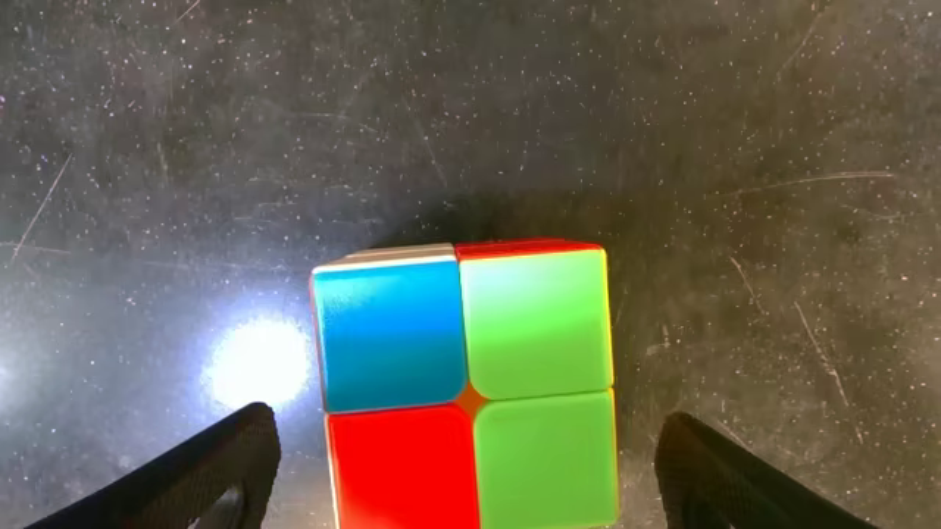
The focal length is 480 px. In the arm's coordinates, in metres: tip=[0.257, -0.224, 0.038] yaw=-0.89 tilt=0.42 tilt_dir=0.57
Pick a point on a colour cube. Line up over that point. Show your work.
Colour cube: at (463, 390)
Going straight down, the gripper lands at: (469, 416)
Error right in the picture: about -0.002 m
Error up in the picture: about 0.012 m
Picture right, in the arm's axes = (cos(yaw), sin(yaw)) = (cos(-0.89), sin(-0.89)) = (0.629, -0.777)
Picture up, in the arm's axes = (-sin(yaw), cos(yaw)) = (0.777, 0.629)
Move = error right * picture right + error up * picture up = -0.002 * (0.629, -0.777) + 0.012 * (0.777, 0.629) = (0.008, 0.009) m
New position = tip + move = (0.257, -0.224) + (0.008, 0.009) = (0.265, -0.215) m
Length of the move = sqrt(0.008^2 + 0.009^2) = 0.012 m
Lined up before the move (within 0.02 m)? 0.012 < 0.02, so yes
